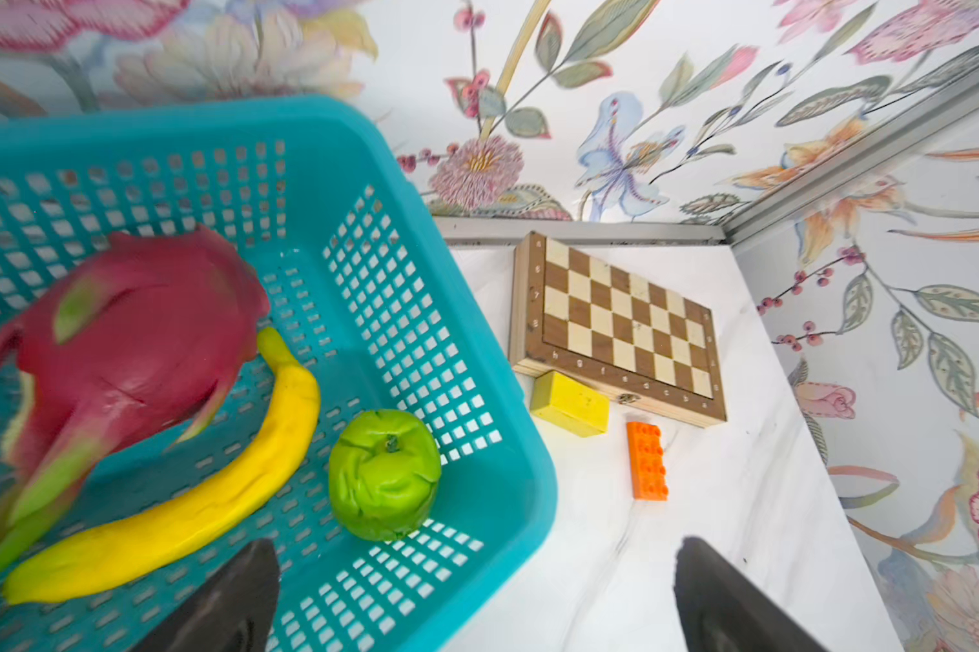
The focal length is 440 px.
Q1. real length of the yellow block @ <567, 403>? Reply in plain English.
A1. Physically, the yellow block @ <567, 403> is about 6.8 cm in length.

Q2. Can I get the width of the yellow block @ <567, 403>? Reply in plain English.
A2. To grasp the yellow block @ <567, 403>, the gripper must open about 3.7 cm.

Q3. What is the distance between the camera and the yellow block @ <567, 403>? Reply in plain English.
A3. In camera coordinates, the yellow block @ <567, 403> has a depth of 35.5 cm.

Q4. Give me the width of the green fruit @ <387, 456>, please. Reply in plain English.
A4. Side to side, the width of the green fruit @ <387, 456> is about 6.0 cm.

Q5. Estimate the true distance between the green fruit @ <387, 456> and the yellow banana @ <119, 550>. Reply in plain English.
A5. The estimated distance from the yellow banana @ <119, 550> to the green fruit @ <387, 456> is 12.6 cm.

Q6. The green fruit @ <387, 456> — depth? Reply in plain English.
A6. The green fruit @ <387, 456> has a depth from the camera of 23.8 cm.

